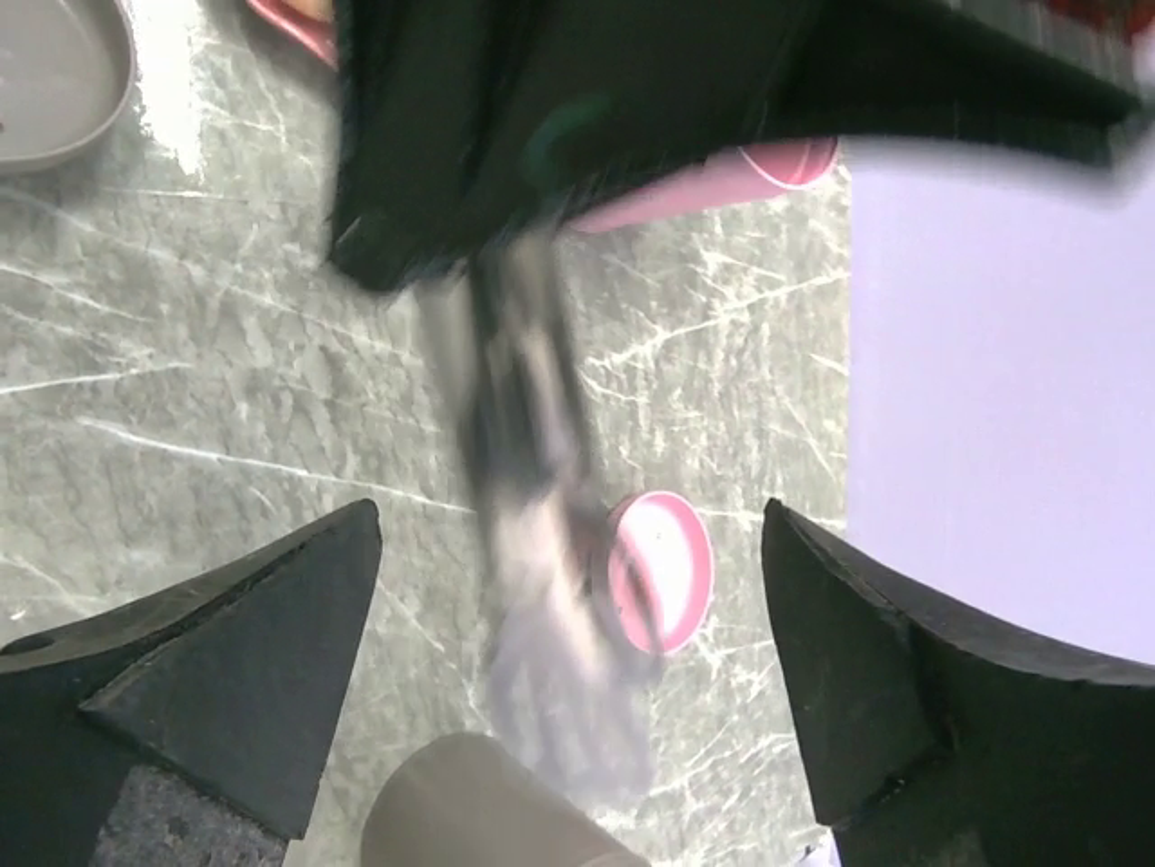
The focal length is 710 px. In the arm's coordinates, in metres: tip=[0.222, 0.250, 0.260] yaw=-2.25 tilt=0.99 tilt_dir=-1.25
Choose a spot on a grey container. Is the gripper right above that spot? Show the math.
Grey container: pixel (459, 804)
Where the gripper would land: (258, 430)
Gap right in the picture ≈ 0.078 m
Gap up in the picture ≈ -0.200 m
Picture right, in the arm's axes = (cos(yaw), sin(yaw)) = (cos(-2.25), sin(-2.25)) = (-0.628, -0.778)
Picture up, in the arm's axes = (-sin(yaw), cos(yaw)) = (0.778, -0.628)
Move = gap right × picture right + gap up × picture up = 0.078 × (-0.628, -0.778) + (-0.200) × (0.778, -0.628) = (-0.205, 0.065) m
Goal = tip + move = (0.222, 0.250) + (-0.205, 0.065) = (0.017, 0.315) m
Distance to move = √((-0.205)² + 0.065²) = 0.215 m
Lined up (within 0.02 m)? 0.215 ≥ 0.02, so no
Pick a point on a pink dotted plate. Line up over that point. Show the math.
Pink dotted plate: pixel (663, 533)
Where the gripper would land: (258, 430)
Gap right in the picture ≈ 0.275 m
Gap up in the picture ≈ -0.092 m
Picture right, in the arm's axes = (cos(yaw), sin(yaw)) = (cos(-2.25), sin(-2.25)) = (-0.628, -0.778)
Picture up, in the arm's axes = (-sin(yaw), cos(yaw)) = (0.778, -0.628)
Move = gap right × picture right + gap up × picture up = 0.275 × (-0.628, -0.778) + (-0.092) × (0.778, -0.628) = (-0.244, -0.156) m
Goal = tip + move = (0.222, 0.250) + (-0.244, -0.156) = (-0.022, 0.094) m
Distance to move = √((-0.244)² + (-0.156)²) = 0.290 m
Already lined up (within 0.02 m)? 0.290 ≥ 0.02, so no
